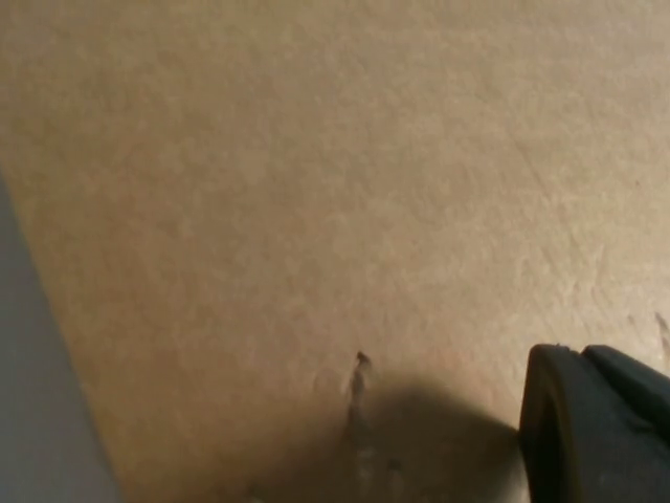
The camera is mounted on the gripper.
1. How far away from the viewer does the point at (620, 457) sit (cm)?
approx. 7.9cm
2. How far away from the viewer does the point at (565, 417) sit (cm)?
approx. 9.0cm
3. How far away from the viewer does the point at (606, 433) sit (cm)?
approx. 8.5cm
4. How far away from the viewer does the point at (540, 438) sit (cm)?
approx. 10.5cm
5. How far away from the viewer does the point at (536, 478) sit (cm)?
approx. 10.7cm
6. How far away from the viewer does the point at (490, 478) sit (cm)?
approx. 12.0cm
